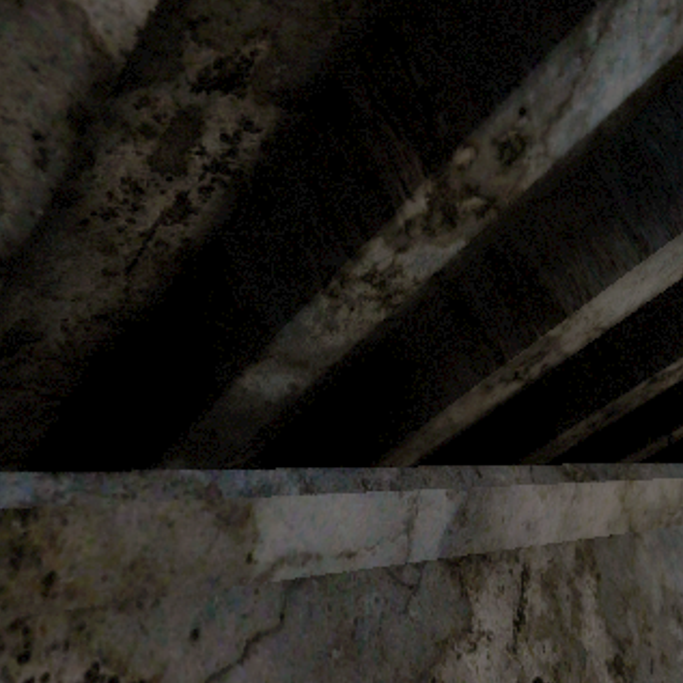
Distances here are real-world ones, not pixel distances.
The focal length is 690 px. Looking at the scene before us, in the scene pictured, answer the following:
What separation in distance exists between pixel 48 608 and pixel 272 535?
266 mm

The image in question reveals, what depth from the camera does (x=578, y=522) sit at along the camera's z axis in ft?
4.38

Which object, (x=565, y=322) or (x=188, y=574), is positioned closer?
(x=188, y=574)

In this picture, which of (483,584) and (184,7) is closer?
(184,7)

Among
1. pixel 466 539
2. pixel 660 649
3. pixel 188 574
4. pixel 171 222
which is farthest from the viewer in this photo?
pixel 660 649

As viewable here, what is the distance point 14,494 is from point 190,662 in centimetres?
28

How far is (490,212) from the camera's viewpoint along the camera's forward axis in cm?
86

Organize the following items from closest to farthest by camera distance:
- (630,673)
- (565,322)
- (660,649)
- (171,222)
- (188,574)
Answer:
1. (188,574)
2. (171,222)
3. (565,322)
4. (630,673)
5. (660,649)

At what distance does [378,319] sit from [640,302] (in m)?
0.54

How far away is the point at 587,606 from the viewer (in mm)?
1314

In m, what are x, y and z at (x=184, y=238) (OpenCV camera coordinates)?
(-0.23, -0.15, 0.95)

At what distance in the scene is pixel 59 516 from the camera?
0.65 meters

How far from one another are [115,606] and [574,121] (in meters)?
0.71

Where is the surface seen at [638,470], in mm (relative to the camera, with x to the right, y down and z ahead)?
(569, 241, 1485)

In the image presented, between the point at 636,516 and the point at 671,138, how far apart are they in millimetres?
762

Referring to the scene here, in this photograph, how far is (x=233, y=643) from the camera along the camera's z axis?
31.8 inches

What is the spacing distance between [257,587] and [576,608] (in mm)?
678

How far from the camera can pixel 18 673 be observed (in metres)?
0.64

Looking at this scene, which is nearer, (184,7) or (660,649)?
(184,7)

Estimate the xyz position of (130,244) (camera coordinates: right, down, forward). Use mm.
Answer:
(-295, -136, 916)

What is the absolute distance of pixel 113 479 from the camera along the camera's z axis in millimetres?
703

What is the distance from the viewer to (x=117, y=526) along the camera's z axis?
0.70 metres

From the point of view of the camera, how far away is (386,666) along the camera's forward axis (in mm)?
960
